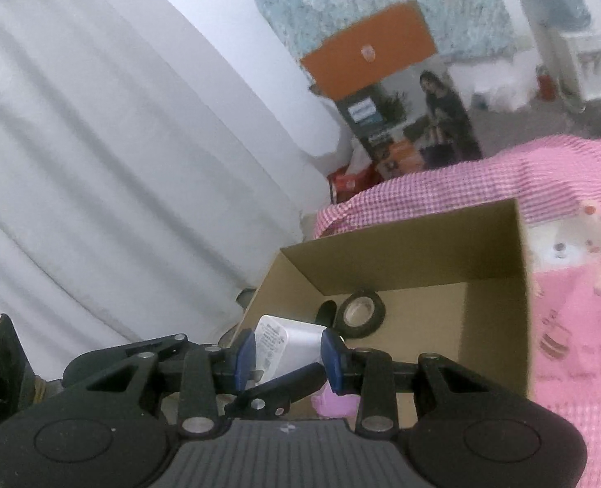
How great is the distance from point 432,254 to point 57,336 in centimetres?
111.7

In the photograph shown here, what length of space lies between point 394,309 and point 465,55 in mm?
1446

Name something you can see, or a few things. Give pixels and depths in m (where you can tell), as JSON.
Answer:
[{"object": "pink checked tablecloth", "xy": [570, 394]}, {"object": "white curtain", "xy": [106, 168], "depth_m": 0.947}, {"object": "open cardboard box", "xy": [414, 246], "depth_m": 0.317}, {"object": "black tape roll", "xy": [363, 314], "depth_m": 0.391}]

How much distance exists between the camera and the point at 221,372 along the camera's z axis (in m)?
0.087

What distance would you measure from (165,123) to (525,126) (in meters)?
1.552

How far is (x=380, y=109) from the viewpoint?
0.978 meters

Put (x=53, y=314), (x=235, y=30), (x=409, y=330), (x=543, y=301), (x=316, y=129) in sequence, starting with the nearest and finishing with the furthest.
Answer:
(x=543, y=301), (x=409, y=330), (x=53, y=314), (x=235, y=30), (x=316, y=129)

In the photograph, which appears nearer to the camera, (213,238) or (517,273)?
(517,273)

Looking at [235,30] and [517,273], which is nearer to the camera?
[517,273]

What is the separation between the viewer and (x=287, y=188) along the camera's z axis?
150.8 cm

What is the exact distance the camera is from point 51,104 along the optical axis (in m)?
0.753

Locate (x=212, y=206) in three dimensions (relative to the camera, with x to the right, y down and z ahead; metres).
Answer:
(-0.367, -0.159, 1.235)

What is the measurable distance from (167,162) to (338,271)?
979mm

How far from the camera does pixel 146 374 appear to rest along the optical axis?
0.070 metres

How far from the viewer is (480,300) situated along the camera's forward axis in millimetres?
299

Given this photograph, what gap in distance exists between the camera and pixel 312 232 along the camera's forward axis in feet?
4.781

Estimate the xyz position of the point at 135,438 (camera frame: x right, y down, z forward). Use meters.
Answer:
(-0.032, 0.038, 0.044)

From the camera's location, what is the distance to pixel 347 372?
0.089 metres
